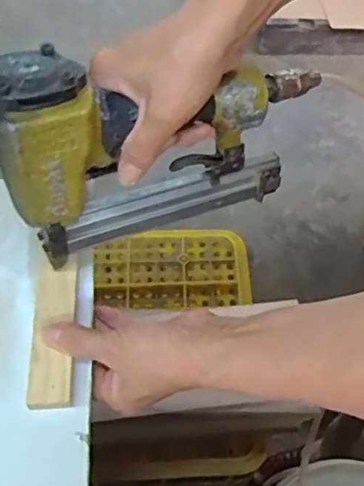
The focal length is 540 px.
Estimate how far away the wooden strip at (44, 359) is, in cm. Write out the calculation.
Opposite edges: (45, 259), (38, 409)
Actual size ≈ 11.5 cm
Size in the image = √((45 − 38)² + (409 − 259)²) = 150 px
Distance = focal length × actual size / size in the image = 540 × 11.5 / 150 = 41.4 cm
